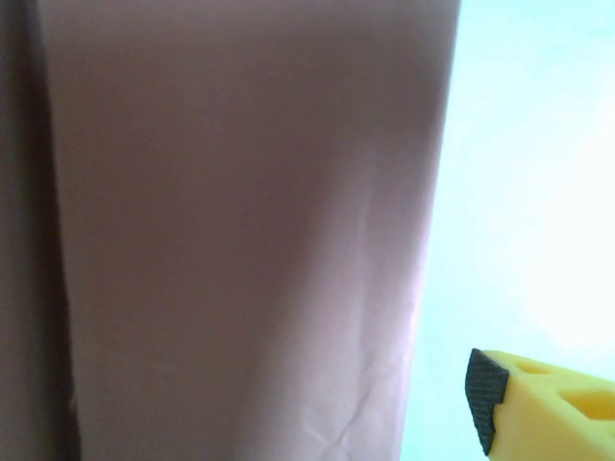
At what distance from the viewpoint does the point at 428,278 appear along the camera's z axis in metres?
0.14

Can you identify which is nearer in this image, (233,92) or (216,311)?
(233,92)

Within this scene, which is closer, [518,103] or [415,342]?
[518,103]

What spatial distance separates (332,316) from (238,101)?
82mm

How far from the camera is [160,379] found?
0.545 feet

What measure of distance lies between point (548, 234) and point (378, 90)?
0.08m

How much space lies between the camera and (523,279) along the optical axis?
0.13 metres

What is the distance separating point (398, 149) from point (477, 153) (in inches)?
1.07

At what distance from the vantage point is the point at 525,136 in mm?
123

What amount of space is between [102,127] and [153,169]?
0.076 ft

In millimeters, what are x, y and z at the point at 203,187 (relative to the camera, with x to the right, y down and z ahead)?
(-37, -15, 135)

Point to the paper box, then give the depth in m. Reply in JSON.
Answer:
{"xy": [240, 230], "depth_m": 0.137}

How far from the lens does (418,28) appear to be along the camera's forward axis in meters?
0.12

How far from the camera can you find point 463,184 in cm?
13.0

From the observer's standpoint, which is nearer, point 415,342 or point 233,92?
point 233,92

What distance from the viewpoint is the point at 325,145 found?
12.5 centimetres

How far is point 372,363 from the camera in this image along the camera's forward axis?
145 mm

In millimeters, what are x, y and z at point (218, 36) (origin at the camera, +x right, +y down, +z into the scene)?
(-29, -62, 121)
